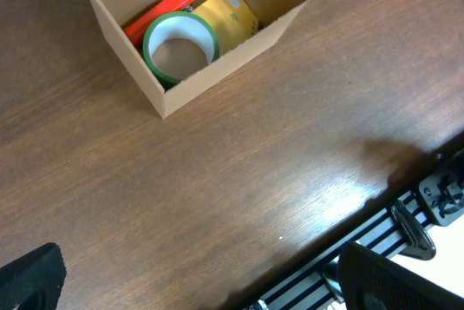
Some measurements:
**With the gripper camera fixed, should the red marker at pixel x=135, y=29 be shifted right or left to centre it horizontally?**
right

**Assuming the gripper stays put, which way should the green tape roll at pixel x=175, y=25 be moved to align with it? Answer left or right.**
right

